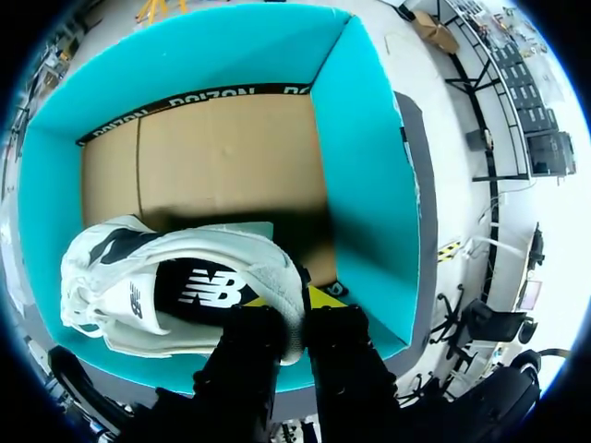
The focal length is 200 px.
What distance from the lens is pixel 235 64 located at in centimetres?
14.9

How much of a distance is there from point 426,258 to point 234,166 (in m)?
0.358

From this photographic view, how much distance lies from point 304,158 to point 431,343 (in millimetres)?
2317

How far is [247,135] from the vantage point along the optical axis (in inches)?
8.73

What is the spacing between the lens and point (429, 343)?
142.4 centimetres

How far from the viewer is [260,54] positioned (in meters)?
0.142

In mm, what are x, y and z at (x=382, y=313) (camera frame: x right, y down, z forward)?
(79, 88, 152)

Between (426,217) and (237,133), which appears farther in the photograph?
(426,217)

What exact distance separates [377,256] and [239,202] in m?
0.164

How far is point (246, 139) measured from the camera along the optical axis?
22.2cm

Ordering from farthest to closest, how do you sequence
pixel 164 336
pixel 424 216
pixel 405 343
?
pixel 424 216 > pixel 405 343 > pixel 164 336

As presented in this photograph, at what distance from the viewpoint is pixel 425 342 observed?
343 mm

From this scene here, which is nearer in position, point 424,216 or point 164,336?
point 164,336

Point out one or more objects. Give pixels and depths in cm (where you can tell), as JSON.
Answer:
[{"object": "white shoe", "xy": [186, 278]}, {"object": "teal shoebox", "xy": [360, 157], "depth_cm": 15.6}]

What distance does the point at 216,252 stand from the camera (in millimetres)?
86

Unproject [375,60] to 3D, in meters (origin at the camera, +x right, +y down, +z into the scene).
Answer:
(0.056, -0.113, 0.098)

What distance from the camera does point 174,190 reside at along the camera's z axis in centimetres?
21.0

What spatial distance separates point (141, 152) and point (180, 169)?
0.236 ft
